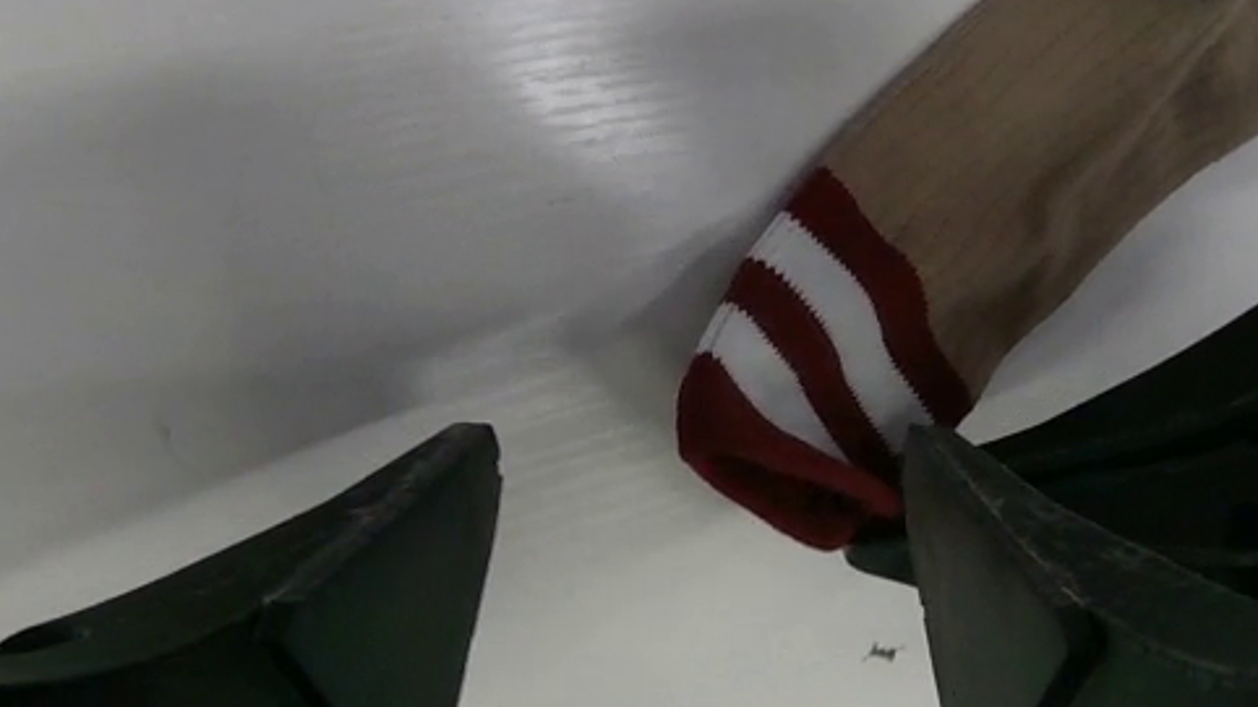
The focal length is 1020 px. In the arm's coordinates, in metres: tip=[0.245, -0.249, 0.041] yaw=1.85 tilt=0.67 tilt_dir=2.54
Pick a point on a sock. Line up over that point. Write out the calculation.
Sock: at (1105, 74)
Going straight down, the gripper lands at: (607, 353)
Offset right in the image ≈ 0.103 m
Offset up in the image ≈ 0.036 m
Image right, in the arm's axes = (cos(yaw), sin(yaw)) = (cos(1.85), sin(1.85)) = (-0.276, 0.961)
Image up, in the arm's axes = (-sin(yaw), cos(yaw)) = (-0.961, -0.276)
Move = offset right × image right + offset up × image up = 0.103 × (-0.276, 0.961) + 0.036 × (-0.961, -0.276) = (-0.063, 0.089) m
Goal = tip + move = (0.245, -0.249) + (-0.063, 0.089) = (0.182, -0.160) m
Length of the move = √((-0.063)² + 0.089²) = 0.109 m
Lined up already (within 0.02 m)? 0.109 ≥ 0.02, so no
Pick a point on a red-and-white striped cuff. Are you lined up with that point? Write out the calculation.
Red-and-white striped cuff: at (820, 366)
Going straight down, the gripper lands at: (607, 353)
Offset right in the image ≈ 0.038 m
Offset up in the image ≈ -0.010 m
Image right, in the arm's axes = (cos(yaw), sin(yaw)) = (cos(1.85), sin(1.85)) = (-0.276, 0.961)
Image up, in the arm's axes = (-sin(yaw), cos(yaw)) = (-0.961, -0.276)
Move = offset right × image right + offset up × image up = 0.038 × (-0.276, 0.961) + (-0.010) × (-0.961, -0.276) = (-0.001, 0.039) m
Goal = tip + move = (0.245, -0.249) + (-0.001, 0.039) = (0.244, -0.210) m
Length of the move = √((-0.001)² + 0.039²) = 0.039 m
Lined up (within 0.02 m)? 0.039 ≥ 0.02, so no
